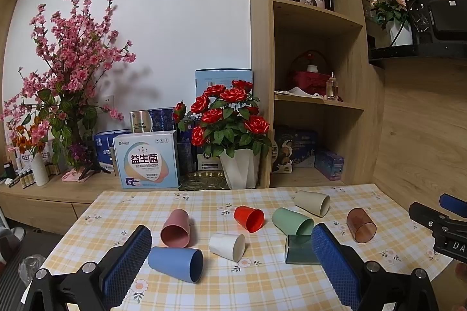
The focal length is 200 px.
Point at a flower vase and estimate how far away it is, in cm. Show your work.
Position in the image: (241, 168)
Edges: (223, 170), (258, 168)
Span in pixels = √((258 - 223)² + (170 - 168)²) = 35 px
Real span ≈ 13.0 cm
Depth = focal length × real span / span in pixels = 200 × 13.0 / 35 = 74.3 cm
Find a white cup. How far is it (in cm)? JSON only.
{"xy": [228, 246], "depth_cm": 39.0}
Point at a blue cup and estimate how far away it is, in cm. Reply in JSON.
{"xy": [180, 263], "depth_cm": 32.7}
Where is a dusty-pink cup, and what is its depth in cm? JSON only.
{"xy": [175, 234], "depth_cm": 46.0}
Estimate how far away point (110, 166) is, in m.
0.944
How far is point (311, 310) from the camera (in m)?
0.273
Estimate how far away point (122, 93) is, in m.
0.906
